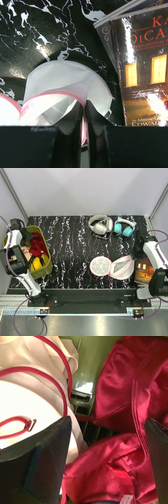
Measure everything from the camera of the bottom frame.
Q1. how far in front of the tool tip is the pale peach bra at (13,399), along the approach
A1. roughly 16mm

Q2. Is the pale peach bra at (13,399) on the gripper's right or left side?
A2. left

